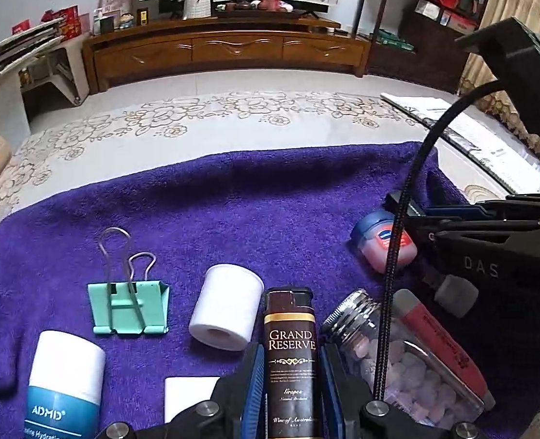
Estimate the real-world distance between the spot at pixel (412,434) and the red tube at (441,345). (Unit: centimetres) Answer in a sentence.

As the crow flies, the spot at pixel (412,434) to the red tube at (441,345) is 9.1 centimetres.

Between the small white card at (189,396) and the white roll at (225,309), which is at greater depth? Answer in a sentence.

Of the small white card at (189,396) and the white roll at (225,309), the camera is farther from the white roll.

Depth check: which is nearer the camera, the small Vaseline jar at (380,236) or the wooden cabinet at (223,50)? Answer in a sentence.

Measured from the camera, the closer of the small Vaseline jar at (380,236) and the wooden cabinet at (223,50) is the small Vaseline jar.

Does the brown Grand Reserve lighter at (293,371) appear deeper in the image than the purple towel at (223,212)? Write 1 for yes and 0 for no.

0

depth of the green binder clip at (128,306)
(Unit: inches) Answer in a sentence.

Seen from the camera, the green binder clip at (128,306) lies at a depth of 5.1 inches.

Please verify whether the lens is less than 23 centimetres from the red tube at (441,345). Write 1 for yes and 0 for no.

1

